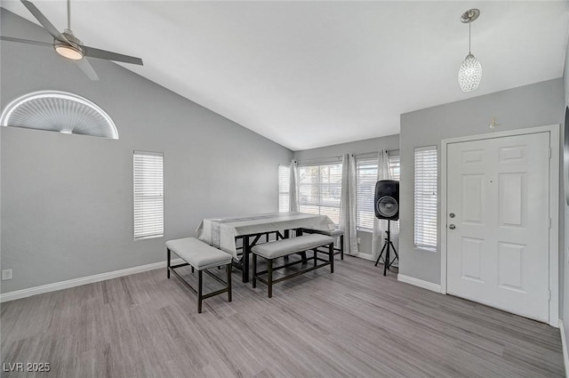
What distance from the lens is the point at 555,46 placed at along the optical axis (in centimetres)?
192

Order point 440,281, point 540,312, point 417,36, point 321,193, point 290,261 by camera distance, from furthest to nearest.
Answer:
1. point 321,193
2. point 290,261
3. point 440,281
4. point 540,312
5. point 417,36

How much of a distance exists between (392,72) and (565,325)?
9.06 ft

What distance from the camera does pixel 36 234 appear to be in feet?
9.71

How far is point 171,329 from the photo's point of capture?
2.26 meters

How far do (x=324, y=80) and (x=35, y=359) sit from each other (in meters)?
3.92

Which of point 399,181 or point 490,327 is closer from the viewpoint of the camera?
point 490,327

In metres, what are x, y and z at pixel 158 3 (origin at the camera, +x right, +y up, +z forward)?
(-1.23, 1.82, 2.20)

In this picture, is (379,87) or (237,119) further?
(237,119)

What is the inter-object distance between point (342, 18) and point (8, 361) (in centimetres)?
398

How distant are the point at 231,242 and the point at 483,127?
340 centimetres

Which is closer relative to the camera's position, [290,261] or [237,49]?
[237,49]

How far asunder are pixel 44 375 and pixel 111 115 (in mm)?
3213

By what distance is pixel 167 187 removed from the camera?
3994 mm

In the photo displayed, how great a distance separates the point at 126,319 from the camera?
242cm

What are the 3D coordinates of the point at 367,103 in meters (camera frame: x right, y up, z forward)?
(1.18, 1.21, 3.20)

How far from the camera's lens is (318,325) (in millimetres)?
2314

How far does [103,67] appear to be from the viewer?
133 inches

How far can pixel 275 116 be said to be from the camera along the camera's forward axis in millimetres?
4188

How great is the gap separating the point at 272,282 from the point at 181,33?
319cm

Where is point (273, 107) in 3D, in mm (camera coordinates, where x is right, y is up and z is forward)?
(-191, 1402, 3859)

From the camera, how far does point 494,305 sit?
262cm

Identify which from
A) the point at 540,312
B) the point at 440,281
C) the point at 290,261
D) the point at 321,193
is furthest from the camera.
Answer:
the point at 321,193
